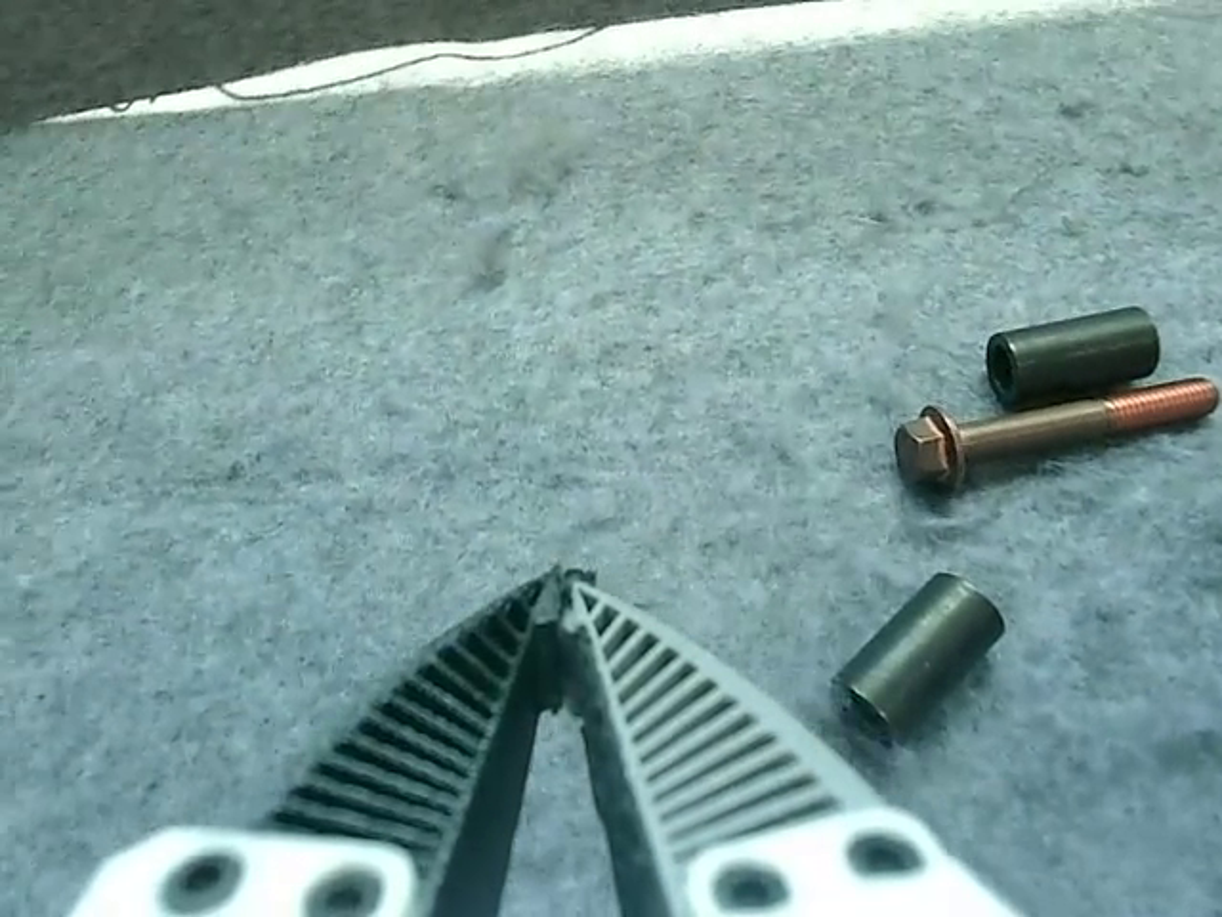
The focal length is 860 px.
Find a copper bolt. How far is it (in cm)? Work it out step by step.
Position in the image: (936, 447)
Endpoints: (895, 452), (1195, 419)
Span in pixels = √((1195 - 895)² + (452 - 419)²) = 302 px
True span ≈ 7.2 cm
Depth = focal length × true span / span in pixels = 860 × 7.2 / 302 = 20.5 cm
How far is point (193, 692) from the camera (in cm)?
20.8
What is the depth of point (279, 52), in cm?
36.2
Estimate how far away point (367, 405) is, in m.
0.248
